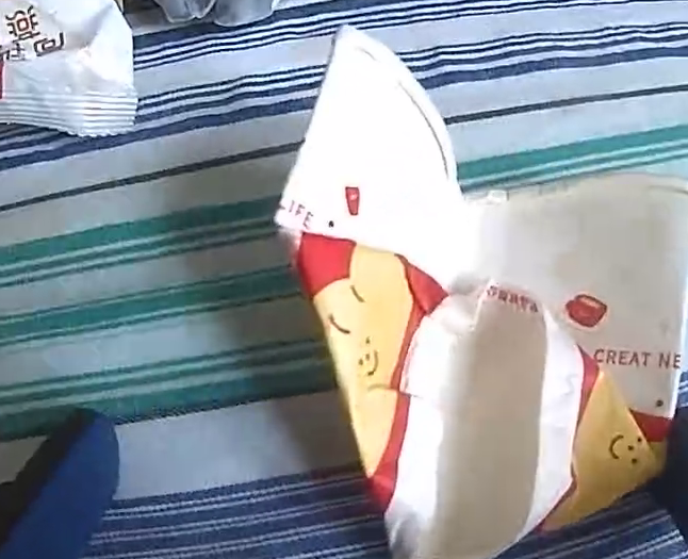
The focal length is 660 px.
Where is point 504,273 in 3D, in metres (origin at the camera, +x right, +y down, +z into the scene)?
(0.029, -0.001, 0.118)

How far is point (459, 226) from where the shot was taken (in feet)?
0.386

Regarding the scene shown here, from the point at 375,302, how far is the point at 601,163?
0.083m

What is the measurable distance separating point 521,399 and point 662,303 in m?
0.033

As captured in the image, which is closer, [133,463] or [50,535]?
[50,535]

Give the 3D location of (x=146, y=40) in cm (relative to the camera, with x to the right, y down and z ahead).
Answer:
(-6.1, -7.1, 18.2)

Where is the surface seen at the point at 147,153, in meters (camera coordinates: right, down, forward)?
(-0.050, -0.031, 0.158)

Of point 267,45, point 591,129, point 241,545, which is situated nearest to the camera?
point 241,545

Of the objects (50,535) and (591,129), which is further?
(591,129)

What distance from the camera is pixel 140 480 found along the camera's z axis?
11.4 centimetres

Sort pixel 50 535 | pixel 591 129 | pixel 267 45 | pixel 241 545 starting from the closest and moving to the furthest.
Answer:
pixel 50 535 → pixel 241 545 → pixel 591 129 → pixel 267 45

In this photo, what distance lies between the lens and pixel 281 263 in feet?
0.454

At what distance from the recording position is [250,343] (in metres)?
0.129

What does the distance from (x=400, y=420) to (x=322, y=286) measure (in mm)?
25

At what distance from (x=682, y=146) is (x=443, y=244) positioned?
0.085m

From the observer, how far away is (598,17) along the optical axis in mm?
180

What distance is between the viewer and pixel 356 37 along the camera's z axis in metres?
0.108

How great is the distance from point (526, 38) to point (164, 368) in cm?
13.3

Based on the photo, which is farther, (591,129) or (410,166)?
(591,129)

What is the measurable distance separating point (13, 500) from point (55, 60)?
10.8 cm

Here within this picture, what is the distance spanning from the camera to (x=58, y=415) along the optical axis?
12.2 centimetres

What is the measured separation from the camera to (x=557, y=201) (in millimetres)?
120

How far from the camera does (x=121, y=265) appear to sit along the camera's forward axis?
0.140 m
